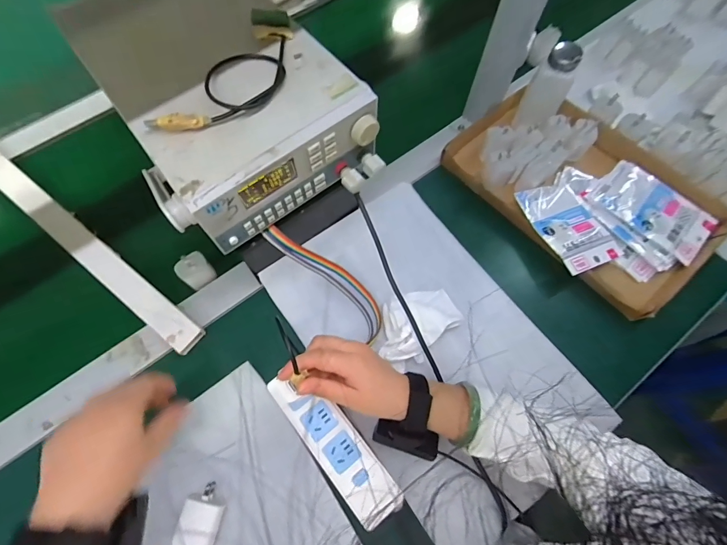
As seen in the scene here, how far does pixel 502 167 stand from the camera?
1.745 feet

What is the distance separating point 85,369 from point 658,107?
94.9cm

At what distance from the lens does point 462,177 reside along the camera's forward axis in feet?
1.847

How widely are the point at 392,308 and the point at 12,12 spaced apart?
0.926m

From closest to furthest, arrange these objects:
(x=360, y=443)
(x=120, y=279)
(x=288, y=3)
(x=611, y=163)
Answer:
(x=360, y=443) → (x=120, y=279) → (x=611, y=163) → (x=288, y=3)

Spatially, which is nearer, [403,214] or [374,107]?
[374,107]

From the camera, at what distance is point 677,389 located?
1176mm

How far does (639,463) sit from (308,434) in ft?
1.082

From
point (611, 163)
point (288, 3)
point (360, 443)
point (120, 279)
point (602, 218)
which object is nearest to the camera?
point (360, 443)

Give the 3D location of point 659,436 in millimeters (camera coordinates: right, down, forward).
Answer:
(840, 469, 1066)

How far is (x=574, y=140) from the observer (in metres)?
0.548

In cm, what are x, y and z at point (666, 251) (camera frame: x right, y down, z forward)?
(40.5, -2.7, 50.8)

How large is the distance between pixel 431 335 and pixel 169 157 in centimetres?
34.4

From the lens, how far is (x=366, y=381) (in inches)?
14.39

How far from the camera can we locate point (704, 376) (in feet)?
3.607

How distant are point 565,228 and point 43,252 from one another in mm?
855

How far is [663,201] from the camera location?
1.776 ft

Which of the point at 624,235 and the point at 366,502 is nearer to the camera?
the point at 366,502

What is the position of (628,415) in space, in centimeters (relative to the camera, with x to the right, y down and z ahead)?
(77.3, 42.2, 109.5)

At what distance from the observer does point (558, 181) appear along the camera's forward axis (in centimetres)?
56.3

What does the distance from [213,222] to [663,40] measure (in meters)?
0.757

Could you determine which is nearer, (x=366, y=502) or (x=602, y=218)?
(x=366, y=502)

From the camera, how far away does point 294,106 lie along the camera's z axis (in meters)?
0.358
